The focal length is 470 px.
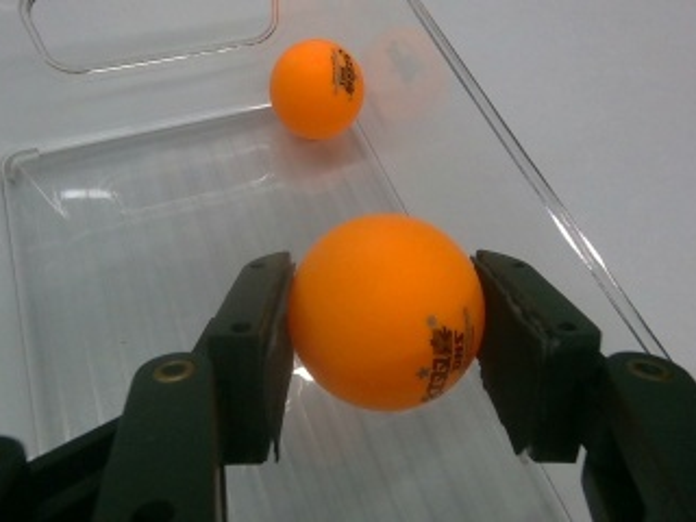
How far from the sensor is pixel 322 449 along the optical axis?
16.2 centimetres

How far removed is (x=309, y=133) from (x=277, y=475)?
0.431 ft

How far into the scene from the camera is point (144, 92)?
0.219 metres

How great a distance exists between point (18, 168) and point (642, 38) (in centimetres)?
35.0

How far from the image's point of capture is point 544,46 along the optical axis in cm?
27.6

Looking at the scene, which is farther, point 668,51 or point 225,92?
point 668,51

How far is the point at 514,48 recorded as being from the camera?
0.892 feet

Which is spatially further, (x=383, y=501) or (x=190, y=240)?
(x=190, y=240)

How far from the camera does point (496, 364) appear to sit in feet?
0.275

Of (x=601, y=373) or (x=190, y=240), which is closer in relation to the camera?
(x=601, y=373)

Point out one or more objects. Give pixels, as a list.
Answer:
- clear tray (146, 231)

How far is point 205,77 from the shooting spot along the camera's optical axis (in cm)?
22.9

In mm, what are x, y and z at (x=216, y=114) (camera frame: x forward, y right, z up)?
(219, -62, 69)

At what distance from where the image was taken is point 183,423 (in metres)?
0.058

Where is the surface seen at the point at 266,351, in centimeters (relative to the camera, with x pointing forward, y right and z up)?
(7.4, -1.3, -1.4)

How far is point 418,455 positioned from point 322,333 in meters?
0.109

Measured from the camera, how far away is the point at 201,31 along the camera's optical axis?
242mm

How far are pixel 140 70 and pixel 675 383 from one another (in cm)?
24.1
